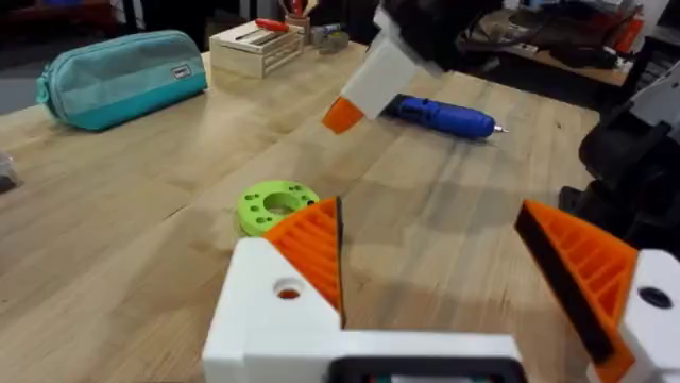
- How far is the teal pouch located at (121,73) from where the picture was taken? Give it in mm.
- 516 millimetres.
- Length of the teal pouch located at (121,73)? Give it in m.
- 0.225 metres.
